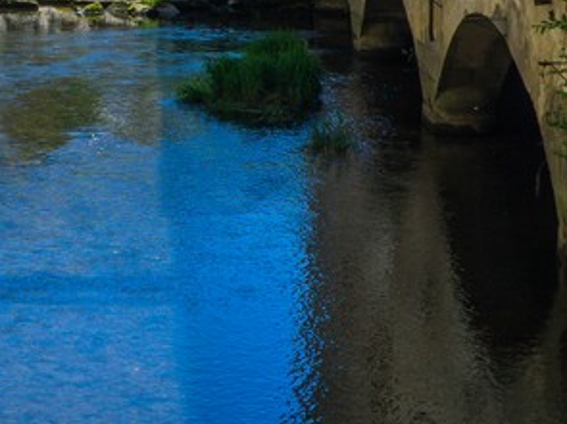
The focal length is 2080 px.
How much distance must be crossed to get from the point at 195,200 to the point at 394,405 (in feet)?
18.2

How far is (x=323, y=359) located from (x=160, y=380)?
3.67ft

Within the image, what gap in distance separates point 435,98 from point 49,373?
8.94 meters

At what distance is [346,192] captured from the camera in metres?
17.3

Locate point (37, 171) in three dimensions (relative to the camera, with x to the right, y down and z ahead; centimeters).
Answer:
(-209, -34, 1768)

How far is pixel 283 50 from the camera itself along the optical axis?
2261 centimetres

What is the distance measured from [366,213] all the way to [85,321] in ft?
13.7

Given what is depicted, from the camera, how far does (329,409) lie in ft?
37.1

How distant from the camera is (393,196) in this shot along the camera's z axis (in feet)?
56.6

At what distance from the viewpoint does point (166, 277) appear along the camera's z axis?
555 inches

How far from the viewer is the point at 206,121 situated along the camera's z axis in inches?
816

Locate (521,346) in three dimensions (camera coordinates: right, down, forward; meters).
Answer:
(1.41, 0.80, 12.85)

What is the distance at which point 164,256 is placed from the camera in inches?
581

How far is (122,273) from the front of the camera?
14135mm

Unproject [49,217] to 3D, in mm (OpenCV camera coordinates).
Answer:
(-1782, 47, 15855)

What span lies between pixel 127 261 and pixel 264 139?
5562 millimetres

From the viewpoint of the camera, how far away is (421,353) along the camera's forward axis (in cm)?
1261
